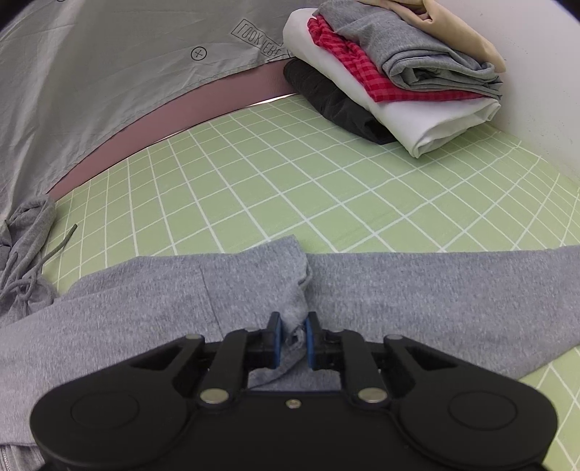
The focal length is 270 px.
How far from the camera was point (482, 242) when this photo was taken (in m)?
0.201

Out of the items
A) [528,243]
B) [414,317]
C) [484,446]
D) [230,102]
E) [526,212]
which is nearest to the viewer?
[484,446]

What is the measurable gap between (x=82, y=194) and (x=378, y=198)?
42.5 cm

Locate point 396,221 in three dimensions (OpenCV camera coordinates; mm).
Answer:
(87, -26, 225)

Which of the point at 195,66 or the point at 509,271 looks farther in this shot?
the point at 195,66

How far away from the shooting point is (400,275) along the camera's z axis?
185 millimetres

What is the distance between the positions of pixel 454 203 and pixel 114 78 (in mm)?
514

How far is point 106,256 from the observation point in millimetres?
227

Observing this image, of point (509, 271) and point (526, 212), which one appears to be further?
point (526, 212)

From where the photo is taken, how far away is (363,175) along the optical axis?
270 millimetres

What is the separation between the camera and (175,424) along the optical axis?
0.142 ft

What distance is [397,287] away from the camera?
17.9cm

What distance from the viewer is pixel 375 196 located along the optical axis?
247mm

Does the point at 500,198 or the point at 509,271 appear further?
the point at 500,198

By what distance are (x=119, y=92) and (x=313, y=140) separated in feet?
1.099

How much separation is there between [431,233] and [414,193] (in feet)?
0.179

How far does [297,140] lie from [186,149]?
16.3 centimetres

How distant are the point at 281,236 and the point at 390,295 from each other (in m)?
0.099

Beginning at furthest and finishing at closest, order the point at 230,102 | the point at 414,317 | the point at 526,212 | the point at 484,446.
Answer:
the point at 230,102, the point at 526,212, the point at 414,317, the point at 484,446

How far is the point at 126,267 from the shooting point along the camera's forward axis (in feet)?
0.648

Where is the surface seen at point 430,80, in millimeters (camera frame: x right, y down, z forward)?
(153, -194, 235)

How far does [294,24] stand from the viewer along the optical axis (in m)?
0.326

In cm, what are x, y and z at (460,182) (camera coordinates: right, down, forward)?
(18.5, -7.8, 25.7)
